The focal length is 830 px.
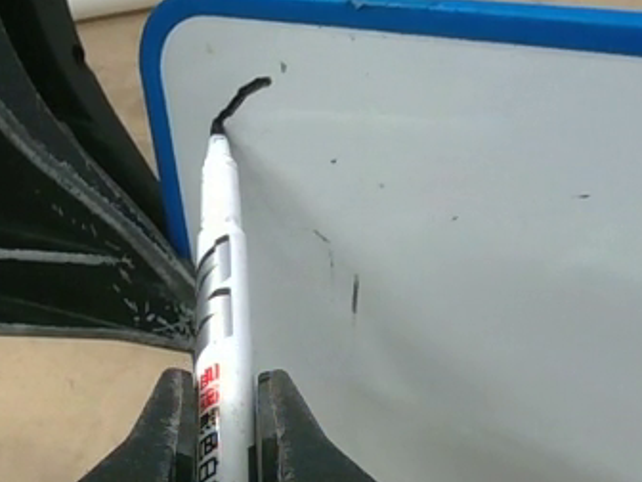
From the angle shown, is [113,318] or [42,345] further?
[42,345]

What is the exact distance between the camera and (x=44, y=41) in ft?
0.663

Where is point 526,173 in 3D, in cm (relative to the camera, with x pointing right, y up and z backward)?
(3.7, 1.2, -15.7)

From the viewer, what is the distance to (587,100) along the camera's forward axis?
0.146m

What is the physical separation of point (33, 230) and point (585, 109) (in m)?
0.132

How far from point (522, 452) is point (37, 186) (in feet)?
0.426

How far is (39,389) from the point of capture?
389 mm

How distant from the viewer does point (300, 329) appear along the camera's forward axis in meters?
0.205

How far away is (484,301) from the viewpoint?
17.5 centimetres

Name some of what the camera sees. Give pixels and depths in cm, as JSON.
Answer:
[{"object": "white marker", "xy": [216, 289], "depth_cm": 15.2}, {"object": "board", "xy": [599, 270], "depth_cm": 15.9}, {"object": "short curved black stroke", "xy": [241, 98], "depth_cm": 18.2}]

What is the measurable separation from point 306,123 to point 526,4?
50mm

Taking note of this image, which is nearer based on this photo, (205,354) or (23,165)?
(205,354)

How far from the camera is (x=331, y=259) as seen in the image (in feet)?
0.624

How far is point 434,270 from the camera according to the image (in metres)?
0.177

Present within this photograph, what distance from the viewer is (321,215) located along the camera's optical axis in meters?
0.186

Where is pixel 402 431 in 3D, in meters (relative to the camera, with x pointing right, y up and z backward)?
(0.020, -0.047, -0.204)

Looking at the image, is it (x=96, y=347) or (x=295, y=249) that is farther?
(x=96, y=347)
